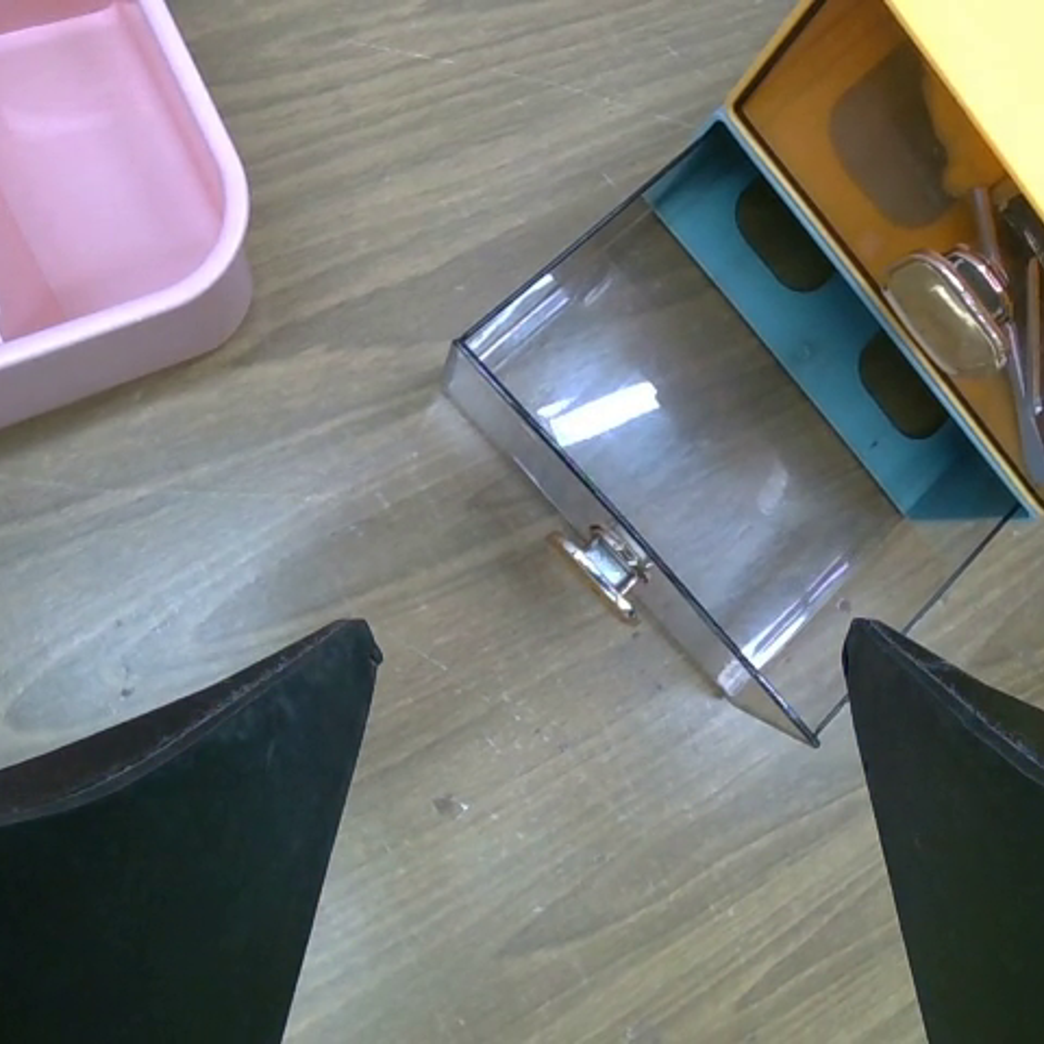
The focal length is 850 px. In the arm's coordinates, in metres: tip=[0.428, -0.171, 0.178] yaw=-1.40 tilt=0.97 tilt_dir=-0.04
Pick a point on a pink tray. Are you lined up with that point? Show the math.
Pink tray: at (92, 172)
Going straight down, the gripper lands at: (492, 615)
Offset right in the picture: about -0.126 m
Offset up in the picture: about 0.137 m
Picture right, in the arm's axes = (cos(yaw), sin(yaw)) = (cos(-1.40), sin(-1.40)) = (0.170, -0.985)
Picture up, in the arm's axes = (-sin(yaw), cos(yaw)) = (0.985, 0.170)
Move = offset right * picture right + offset up * picture up = -0.126 * (0.170, -0.985) + 0.137 * (0.985, 0.170) = (0.114, 0.147) m
Target = tip + move = (0.428, -0.171) + (0.114, 0.147) = (0.542, -0.024) m
Distance to move = sqrt(0.114^2 + 0.147^2) = 0.186 m
Lined up (within 0.02 m)? 0.186 >= 0.02, so no
